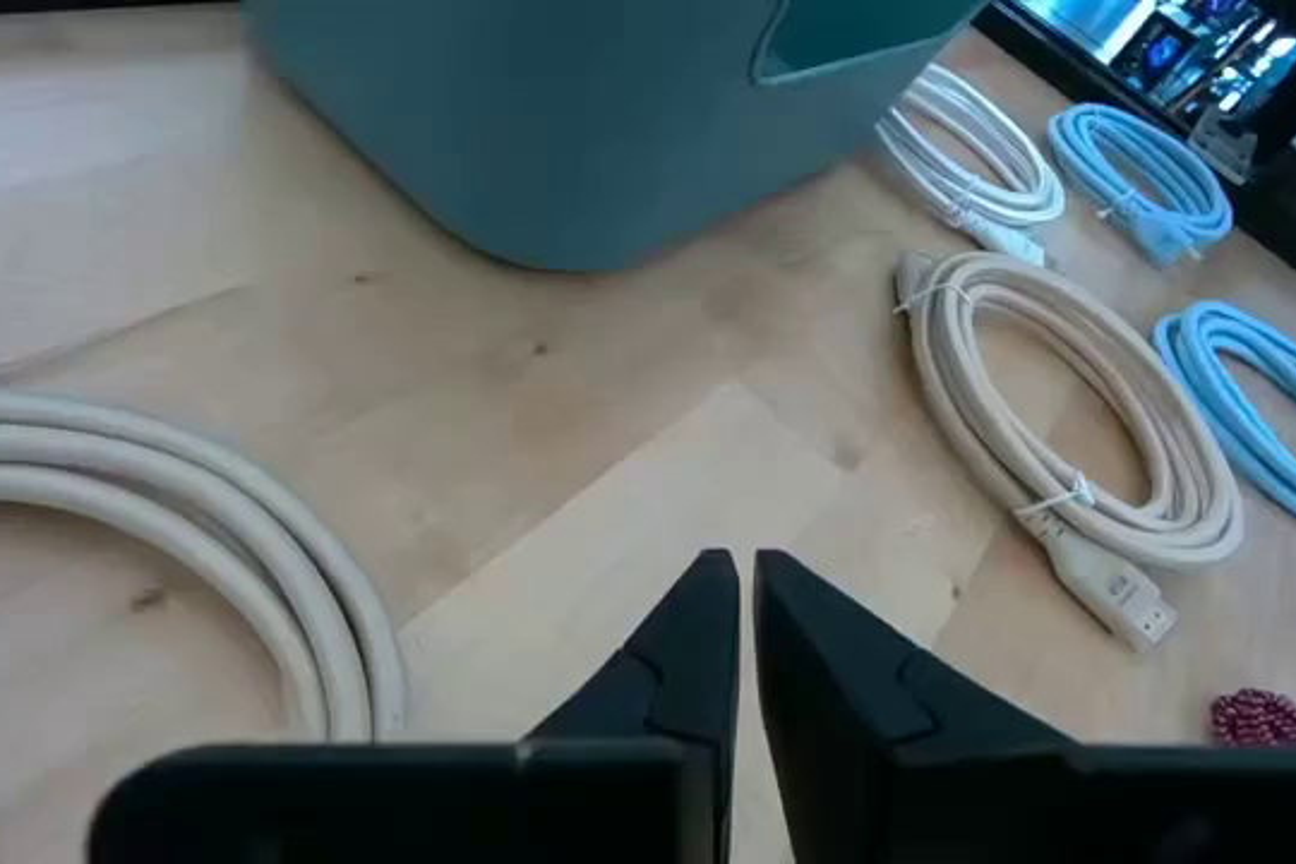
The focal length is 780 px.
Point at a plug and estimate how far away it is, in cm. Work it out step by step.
Pixel: (1102, 577)
Edge pixels: (1032, 514), (1163, 634)
Size in the image = √((1163 − 1032)² + (634 − 514)²) = 178 px
Real size ≈ 5.4 cm
Depth = focal length × real size ÷ size in the image = 780 × 5.4 ÷ 178 = 23.7 cm
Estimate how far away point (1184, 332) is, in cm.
37.4
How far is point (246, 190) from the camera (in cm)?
21.1
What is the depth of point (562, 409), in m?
0.209
